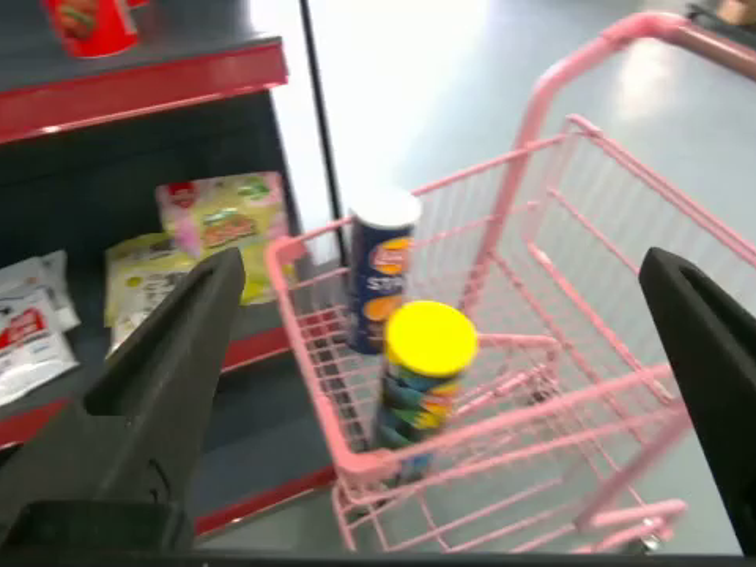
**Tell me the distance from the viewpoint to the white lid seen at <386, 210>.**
51 centimetres

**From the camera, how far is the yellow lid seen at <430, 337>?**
38 centimetres

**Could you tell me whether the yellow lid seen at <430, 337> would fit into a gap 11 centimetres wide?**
yes

